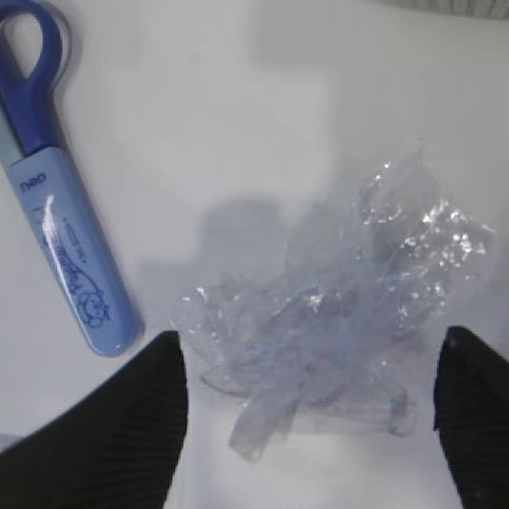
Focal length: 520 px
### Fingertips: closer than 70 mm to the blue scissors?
no

